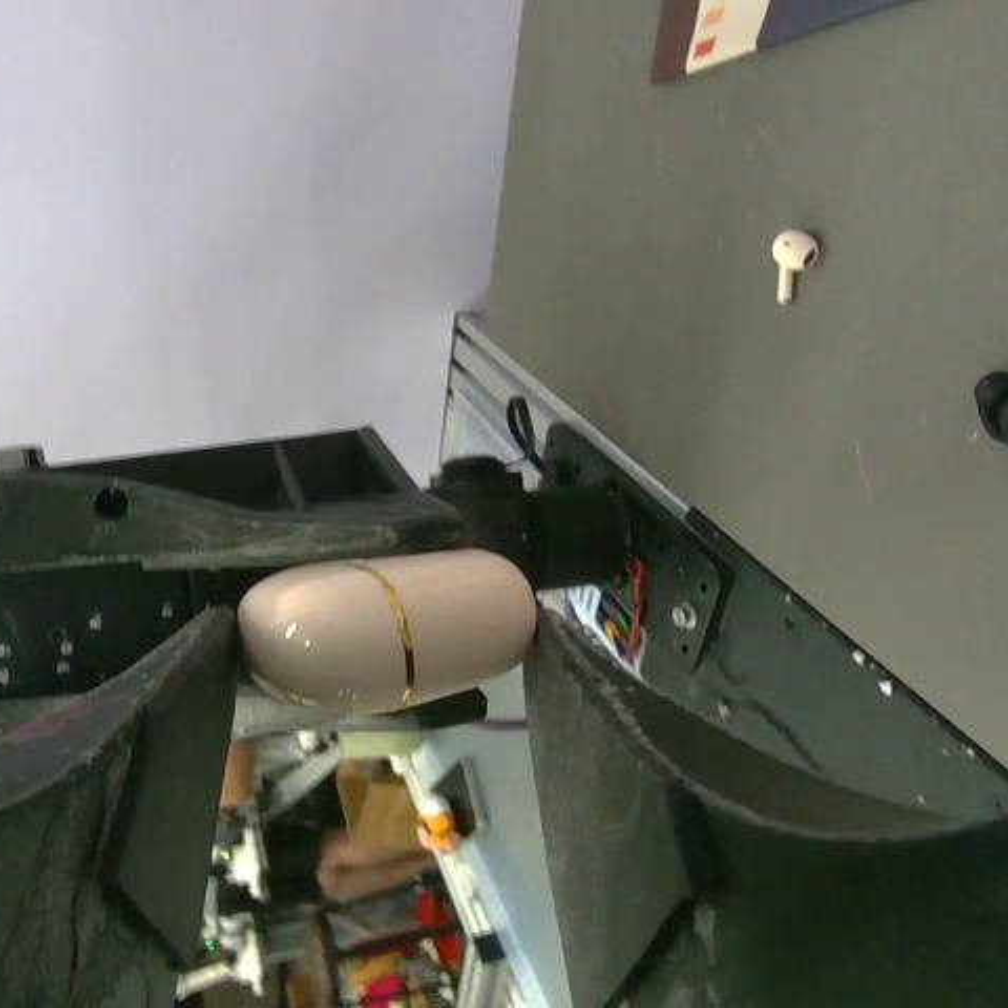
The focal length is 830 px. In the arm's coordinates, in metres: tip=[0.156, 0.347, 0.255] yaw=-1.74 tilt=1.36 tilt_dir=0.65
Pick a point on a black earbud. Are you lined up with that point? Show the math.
Black earbud: at (1000, 404)
Going straight down, the gripper lands: right of the picture
Offset right in the picture ≈ -0.063 m
Offset up in the picture ≈ 0.039 m
Picture right, in the arm's axes = (cos(yaw), sin(yaw)) = (cos(-1.74), sin(-1.74)) = (-0.168, -0.986)
Picture up, in the arm's axes = (-sin(yaw), cos(yaw)) = (0.986, -0.168)
Move = offset right · picture right + offset up · picture up = -0.063 · (-0.168, -0.986) + 0.039 · (0.986, -0.168) = (0.049, 0.056) m
New position = tip + move = (0.156, 0.347) + (0.049, 0.056) = (0.205, 0.403) m
Distance to move = √(0.049² + 0.056²) = 0.074 m
Lined up (within 0.02 m)? 0.074 ≥ 0.02, so no
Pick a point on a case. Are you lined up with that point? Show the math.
Case: at (389, 626)
Going straight down, the gripper lands: right of the picture
Offset right in the picture ≈ 0.022 m, ignoring height (the point only appears left of the landing spot because of the viewpoint)
Offset up in the picture ≈ 0.006 m
Picture right, in the arm's axes = (cos(yaw), sin(yaw)) = (cos(-1.74), sin(-1.74)) = (-0.168, -0.986)
Picture up, in the arm's axes = (-sin(yaw), cos(yaw)) = (0.986, -0.168)
Move = offset right · picture right + offset up · picture up = 0.022 · (-0.168, -0.986) + 0.006 · (0.986, -0.168) = (0.002, -0.023) m
New position = tip + move = (0.156, 0.347) + (0.002, -0.023) = (0.158, 0.324) m
Distance to move = √(0.002² + (-0.023)²) = 0.023 m
Lined up (within 0.02 m)? 0.023 ≥ 0.02, so no
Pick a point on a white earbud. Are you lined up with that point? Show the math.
White earbud: at (794, 257)
Going straight down, the gripper lands: right of the picture
Offset right in the picture ≈ -0.158 m
Offset up in the picture ≈ 0.100 m
Picture right, in the arm's axes = (cos(yaw), sin(yaw)) = (cos(-1.74), sin(-1.74)) = (-0.168, -0.986)
Picture up, in the arm's axes = (-sin(yaw), cos(yaw)) = (0.986, -0.168)
Move = offset right · picture right + offset up · picture up = -0.158 · (-0.168, -0.986) + 0.100 · (0.986, -0.168) = (0.125, 0.139) m
New position = tip + move = (0.156, 0.347) + (0.125, 0.139) = (0.281, 0.486) m
Distance to move = √(0.125² + 0.139²) = 0.187 m
Lined up (within 0.02 m)? 0.187 ≥ 0.02, so no
